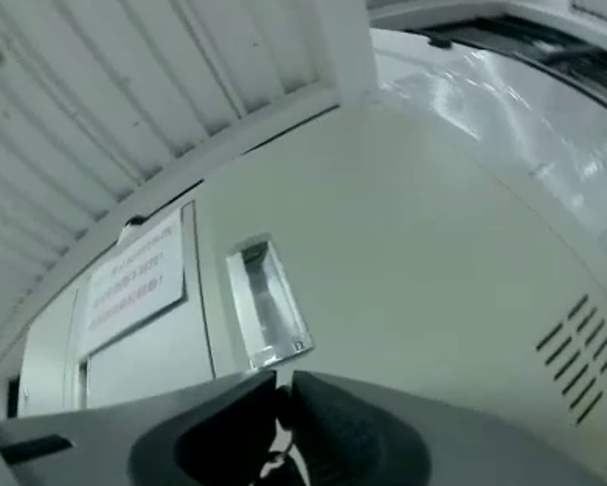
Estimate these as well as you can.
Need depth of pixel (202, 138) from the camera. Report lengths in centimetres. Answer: 122.4
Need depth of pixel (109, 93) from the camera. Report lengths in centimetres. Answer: 83.1
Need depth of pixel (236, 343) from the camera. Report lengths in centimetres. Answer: 16.9
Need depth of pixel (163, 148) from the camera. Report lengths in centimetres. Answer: 116.0
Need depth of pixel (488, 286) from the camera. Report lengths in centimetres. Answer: 13.5
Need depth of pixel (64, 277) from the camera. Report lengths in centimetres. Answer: 117.3
